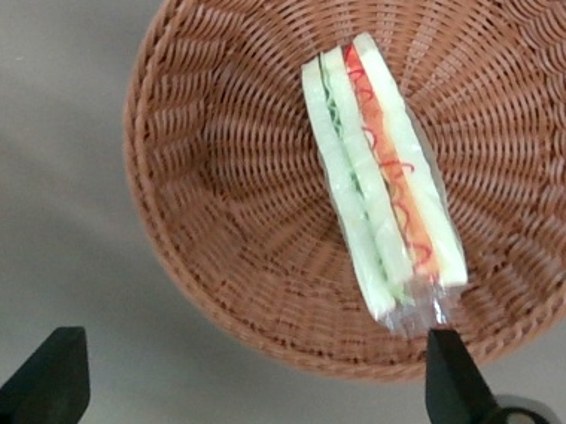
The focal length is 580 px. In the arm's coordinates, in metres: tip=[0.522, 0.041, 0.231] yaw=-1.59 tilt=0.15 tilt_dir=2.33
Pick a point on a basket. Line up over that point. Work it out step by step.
Basket: at (213, 203)
Spot straight below the gripper: (317, 147)
Error right in the image ≈ -0.069 m
Error up in the image ≈ -0.041 m
Image right, in the arm's axes = (cos(yaw), sin(yaw)) = (cos(-1.59), sin(-1.59)) = (-0.019, -1.000)
Image up, in the arm's axes = (-sin(yaw), cos(yaw)) = (1.000, -0.019)
Move = error right * image right + error up * image up = -0.069 * (-0.019, -1.000) + (-0.041) * (1.000, -0.019) = (-0.040, 0.070) m
Target = tip + move = (0.522, 0.041) + (-0.040, 0.070) = (0.482, 0.111) m
Length of the move = sqrt((-0.040)^2 + 0.070^2) = 0.081 m
Lined up before the move (within 0.02 m)? 0.081 >= 0.02, so no
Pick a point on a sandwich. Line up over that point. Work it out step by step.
Sandwich: at (382, 182)
Spot straight below the gripper: (317, 147)
Error right in the image ≈ 0.038 m
Error up in the image ≈ 0.003 m
Image right, in the arm's axes = (cos(yaw), sin(yaw)) = (cos(-1.59), sin(-1.59)) = (-0.019, -1.000)
Image up, in the arm's axes = (-sin(yaw), cos(yaw)) = (1.000, -0.019)
Move = error right * image right + error up * image up = 0.038 * (-0.019, -1.000) + 0.003 * (1.000, -0.019) = (0.002, -0.038) m
Target = tip + move = (0.522, 0.041) + (0.002, -0.038) = (0.524, 0.003) m
Length of the move = sqrt(0.002^2 + (-0.038)^2) = 0.038 m
Lined up before the move (within 0.02 m)? 0.038 >= 0.02, so no
